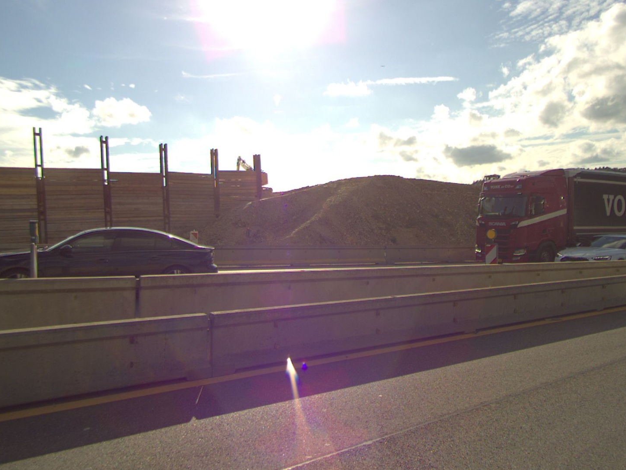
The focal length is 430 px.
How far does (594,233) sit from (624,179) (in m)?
3.47

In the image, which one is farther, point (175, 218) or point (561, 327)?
point (175, 218)

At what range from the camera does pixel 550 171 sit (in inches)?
735

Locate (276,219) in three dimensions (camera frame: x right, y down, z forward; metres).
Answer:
(-2.02, -0.82, 22.98)

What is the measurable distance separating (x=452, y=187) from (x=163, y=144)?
22860 mm

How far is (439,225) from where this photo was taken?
2790 cm

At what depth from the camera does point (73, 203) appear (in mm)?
21394

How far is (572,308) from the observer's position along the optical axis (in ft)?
27.6

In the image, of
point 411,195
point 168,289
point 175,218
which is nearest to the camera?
point 168,289

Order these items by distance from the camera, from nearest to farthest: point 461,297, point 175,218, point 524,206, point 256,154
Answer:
point 461,297, point 524,206, point 175,218, point 256,154

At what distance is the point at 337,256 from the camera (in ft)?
58.5

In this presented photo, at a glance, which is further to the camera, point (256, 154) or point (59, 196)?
point (256, 154)

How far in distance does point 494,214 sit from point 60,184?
21.0 metres

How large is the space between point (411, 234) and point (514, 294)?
18512mm

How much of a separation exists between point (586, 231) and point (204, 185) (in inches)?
772

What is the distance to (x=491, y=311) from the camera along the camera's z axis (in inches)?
273

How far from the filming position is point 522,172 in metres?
20.0

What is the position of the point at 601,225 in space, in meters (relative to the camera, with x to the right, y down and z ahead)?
(12.87, -0.41, 19.99)

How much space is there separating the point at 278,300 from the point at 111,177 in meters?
19.3

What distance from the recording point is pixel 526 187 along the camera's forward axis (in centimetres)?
1824

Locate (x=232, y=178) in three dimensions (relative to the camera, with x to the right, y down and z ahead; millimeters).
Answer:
(-5114, -3429, 26644)

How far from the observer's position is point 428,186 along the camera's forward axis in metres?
33.5

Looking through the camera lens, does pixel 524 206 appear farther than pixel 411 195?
No
